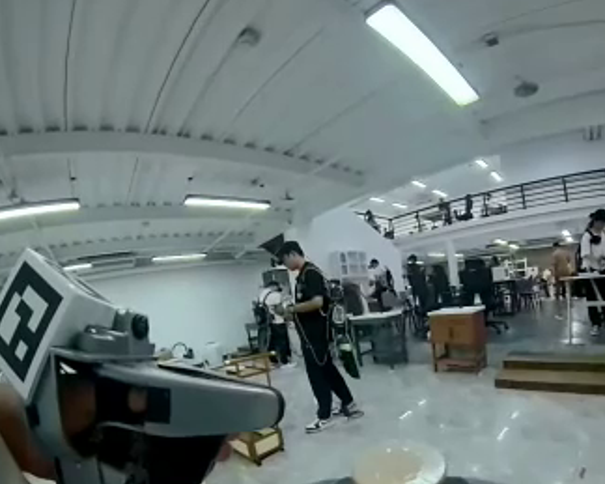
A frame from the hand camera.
1. Work out how far the point at (355, 228) is from the camera's viewpoint.
The camera is 5.47 meters from the point at (355, 228).
2. Work out how far the point at (544, 384) is from the camera's viewpoint.
The camera is 1.57 meters from the point at (544, 384).
3. Work out how far the point at (501, 247) is from the camera's viewpoint.
The camera is 4.36 meters from the point at (501, 247).
4. Work out how far the point at (316, 359) is from the camera's viewpoint.
The camera is 2.18 meters from the point at (316, 359).
